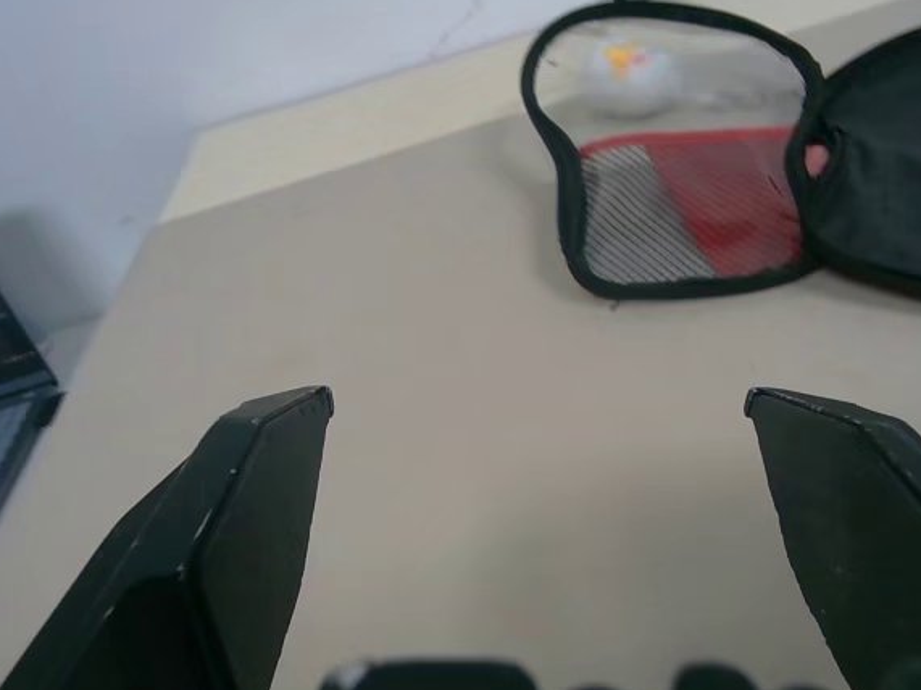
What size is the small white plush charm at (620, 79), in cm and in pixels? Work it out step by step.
Physical span ≈ 5.6 cm
Edge pixels: (584, 74), (675, 87)
Apparent span = √((675 − 584)² + (87 − 74)²) = 92 px
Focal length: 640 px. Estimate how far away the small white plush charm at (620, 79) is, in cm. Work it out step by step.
Distance = focal length × physical span / apparent span = 640 × 5.6 / 92 = 39.0 cm
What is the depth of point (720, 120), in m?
0.360
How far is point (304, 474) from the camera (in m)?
0.088
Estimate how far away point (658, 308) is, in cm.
26.8
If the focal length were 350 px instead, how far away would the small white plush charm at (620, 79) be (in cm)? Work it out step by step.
Distance = focal length × physical span / apparent span = 350 × 5.6 / 92 = 21.3 cm
